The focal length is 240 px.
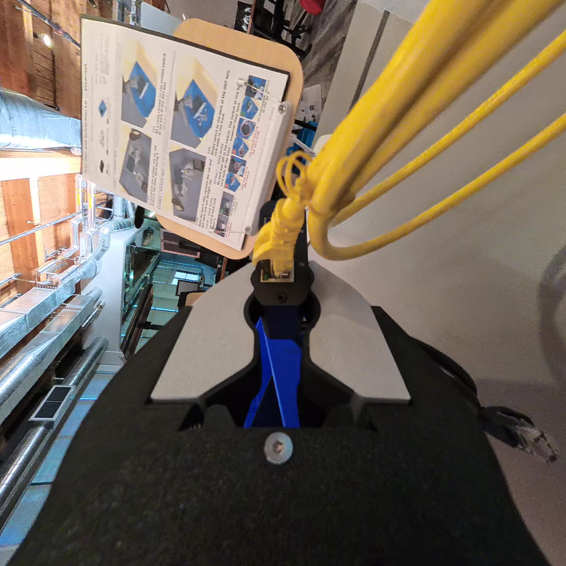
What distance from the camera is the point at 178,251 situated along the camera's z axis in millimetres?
1964

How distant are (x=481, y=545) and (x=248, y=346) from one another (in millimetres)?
61

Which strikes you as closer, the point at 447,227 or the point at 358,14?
the point at 447,227

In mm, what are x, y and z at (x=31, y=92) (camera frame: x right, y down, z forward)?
(-3011, -2283, 2849)

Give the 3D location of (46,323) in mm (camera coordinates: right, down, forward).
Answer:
(-3954, 677, 3968)

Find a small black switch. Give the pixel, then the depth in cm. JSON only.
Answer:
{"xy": [280, 292], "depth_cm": 9.4}

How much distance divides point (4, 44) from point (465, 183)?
4.65m

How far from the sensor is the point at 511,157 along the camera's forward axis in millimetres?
153

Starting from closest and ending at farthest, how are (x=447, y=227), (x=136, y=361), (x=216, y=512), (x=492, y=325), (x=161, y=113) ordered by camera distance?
(x=216, y=512) → (x=136, y=361) → (x=492, y=325) → (x=447, y=227) → (x=161, y=113)

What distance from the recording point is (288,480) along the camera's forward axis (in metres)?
0.04

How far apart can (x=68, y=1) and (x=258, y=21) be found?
265.2cm

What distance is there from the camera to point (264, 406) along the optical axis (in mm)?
368

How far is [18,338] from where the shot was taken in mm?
2962

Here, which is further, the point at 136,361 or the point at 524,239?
the point at 524,239

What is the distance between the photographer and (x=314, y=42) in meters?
3.16

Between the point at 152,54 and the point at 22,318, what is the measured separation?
4.09 metres

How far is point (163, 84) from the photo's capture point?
40.7 centimetres

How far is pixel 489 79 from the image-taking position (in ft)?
0.67
